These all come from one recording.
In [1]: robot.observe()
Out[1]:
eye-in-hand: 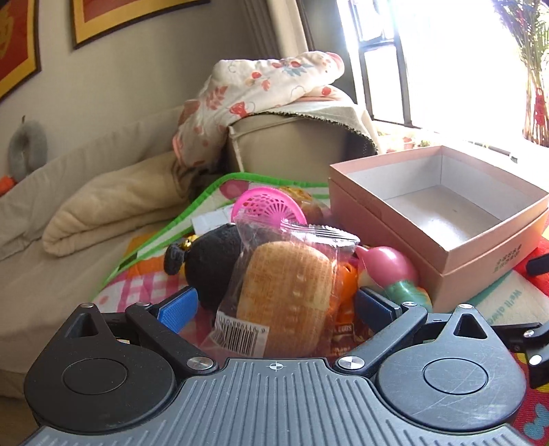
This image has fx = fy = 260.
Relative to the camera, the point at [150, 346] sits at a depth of 70 millimetres.
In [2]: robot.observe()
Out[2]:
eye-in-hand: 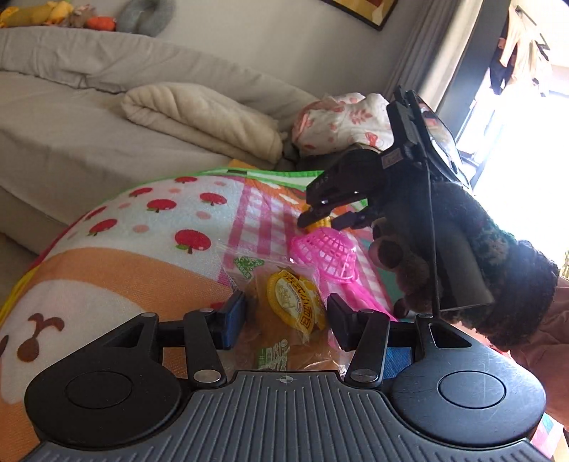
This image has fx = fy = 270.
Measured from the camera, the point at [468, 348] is 62 millimetres away.
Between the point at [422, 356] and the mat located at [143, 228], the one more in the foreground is the point at [422, 356].
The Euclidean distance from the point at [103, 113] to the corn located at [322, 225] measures 672 millimetres.
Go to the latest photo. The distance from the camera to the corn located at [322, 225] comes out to 296 millimetres.
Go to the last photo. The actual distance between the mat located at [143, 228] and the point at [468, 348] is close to 228 millimetres.
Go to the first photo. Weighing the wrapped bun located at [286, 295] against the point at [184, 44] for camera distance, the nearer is the wrapped bun located at [286, 295].
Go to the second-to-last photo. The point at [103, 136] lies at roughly 800 millimetres from the camera.
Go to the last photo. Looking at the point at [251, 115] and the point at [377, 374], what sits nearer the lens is the point at [377, 374].
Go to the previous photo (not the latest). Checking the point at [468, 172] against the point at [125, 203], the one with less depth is the point at [468, 172].
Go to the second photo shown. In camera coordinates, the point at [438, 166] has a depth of 166 millimetres.
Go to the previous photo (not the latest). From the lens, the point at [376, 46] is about 2173 millimetres away.
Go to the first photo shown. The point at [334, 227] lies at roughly 297 millimetres from the camera.
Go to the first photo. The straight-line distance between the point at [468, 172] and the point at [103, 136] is 1113 millimetres.
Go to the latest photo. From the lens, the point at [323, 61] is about 1070 millimetres away.
